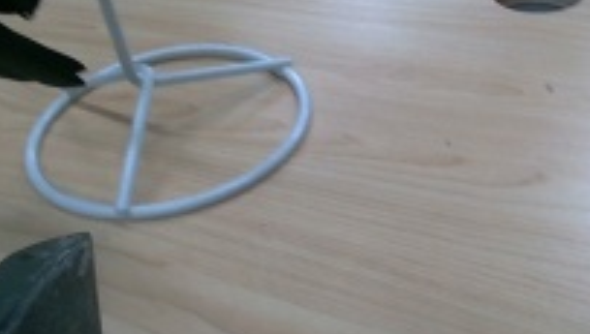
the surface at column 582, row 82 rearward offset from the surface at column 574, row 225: 3 inches
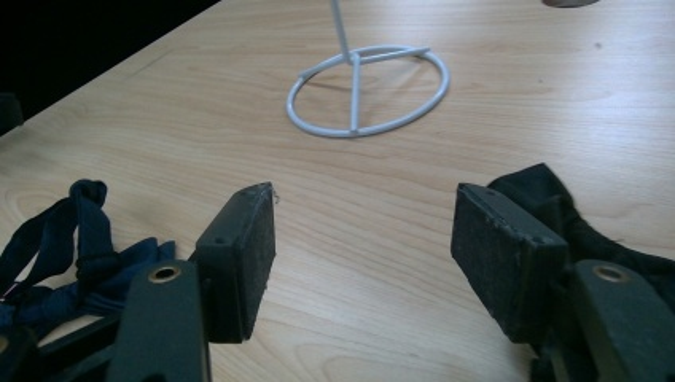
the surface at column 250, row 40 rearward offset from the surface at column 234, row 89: 4 inches
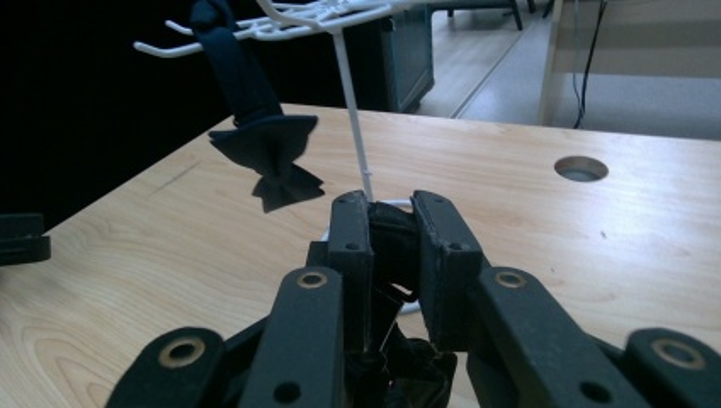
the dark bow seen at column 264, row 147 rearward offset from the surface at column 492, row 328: 5 inches
